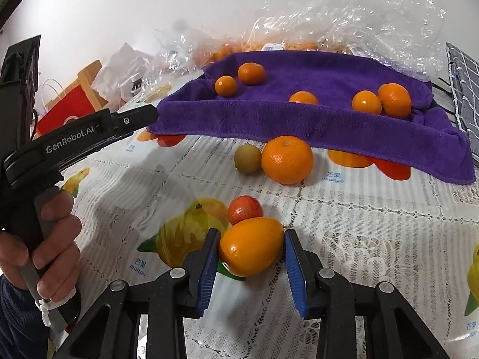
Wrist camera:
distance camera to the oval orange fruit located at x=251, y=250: 10.1 cm
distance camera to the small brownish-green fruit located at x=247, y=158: 16.1 cm
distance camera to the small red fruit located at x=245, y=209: 13.0 cm
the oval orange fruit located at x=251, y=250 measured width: 4.0 cm
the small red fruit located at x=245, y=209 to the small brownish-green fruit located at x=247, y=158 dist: 4.8 cm
